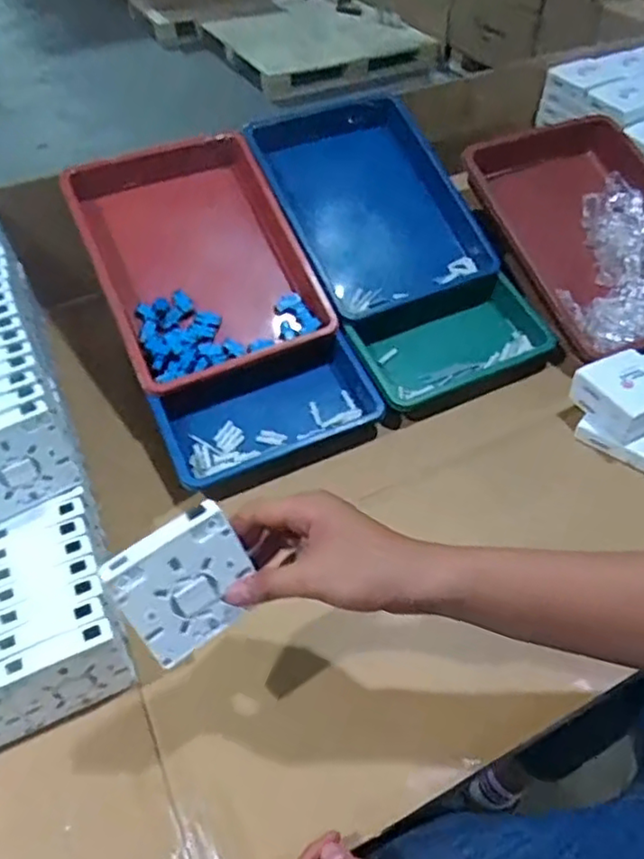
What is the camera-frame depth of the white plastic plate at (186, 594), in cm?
43.2
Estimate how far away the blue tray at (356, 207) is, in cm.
84.0
